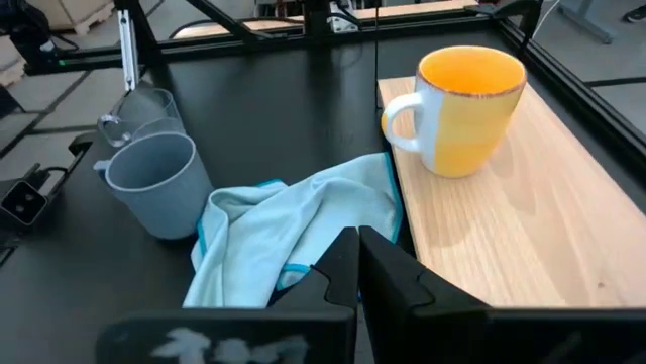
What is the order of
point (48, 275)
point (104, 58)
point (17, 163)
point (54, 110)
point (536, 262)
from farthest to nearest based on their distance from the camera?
point (54, 110)
point (17, 163)
point (104, 58)
point (48, 275)
point (536, 262)

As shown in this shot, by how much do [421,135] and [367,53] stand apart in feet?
1.27

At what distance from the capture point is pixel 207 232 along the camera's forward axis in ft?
1.08

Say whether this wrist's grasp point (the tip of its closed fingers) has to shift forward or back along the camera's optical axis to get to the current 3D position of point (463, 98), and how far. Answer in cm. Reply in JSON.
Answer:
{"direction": "forward", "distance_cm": 13.9}

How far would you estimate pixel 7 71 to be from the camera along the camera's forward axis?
2.37 metres

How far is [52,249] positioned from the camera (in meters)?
0.36

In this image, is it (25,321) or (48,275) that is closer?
(25,321)

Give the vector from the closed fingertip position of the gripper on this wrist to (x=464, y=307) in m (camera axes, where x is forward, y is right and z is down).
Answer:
(-0.053, 0.014, 0.003)

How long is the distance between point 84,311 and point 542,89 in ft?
2.13

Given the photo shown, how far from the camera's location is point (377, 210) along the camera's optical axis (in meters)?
0.34

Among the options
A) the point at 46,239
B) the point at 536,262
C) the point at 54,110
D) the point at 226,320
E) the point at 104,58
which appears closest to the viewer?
the point at 226,320

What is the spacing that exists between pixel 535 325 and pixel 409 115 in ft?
1.29

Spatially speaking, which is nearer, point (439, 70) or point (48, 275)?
point (439, 70)

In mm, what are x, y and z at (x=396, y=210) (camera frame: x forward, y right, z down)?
(349, 75, 29)

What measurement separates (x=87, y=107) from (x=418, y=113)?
2570mm

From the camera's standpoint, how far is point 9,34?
63.4 centimetres

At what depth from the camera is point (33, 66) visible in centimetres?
68.2

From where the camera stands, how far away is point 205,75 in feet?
2.03

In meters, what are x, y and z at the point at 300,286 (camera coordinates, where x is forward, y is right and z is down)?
(0.065, -0.005, 0.020)

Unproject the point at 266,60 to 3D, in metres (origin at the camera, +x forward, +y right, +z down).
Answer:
(0.641, -0.116, -0.243)

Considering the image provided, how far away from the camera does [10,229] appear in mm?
373

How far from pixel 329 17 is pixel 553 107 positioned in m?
0.43

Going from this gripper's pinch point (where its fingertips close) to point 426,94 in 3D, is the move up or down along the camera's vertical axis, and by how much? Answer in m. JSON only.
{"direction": "up", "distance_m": 0.091}

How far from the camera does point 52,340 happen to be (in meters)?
0.29

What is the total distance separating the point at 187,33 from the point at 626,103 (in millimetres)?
2304

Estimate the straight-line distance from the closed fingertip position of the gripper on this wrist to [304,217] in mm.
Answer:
211

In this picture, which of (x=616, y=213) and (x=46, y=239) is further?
(x=46, y=239)
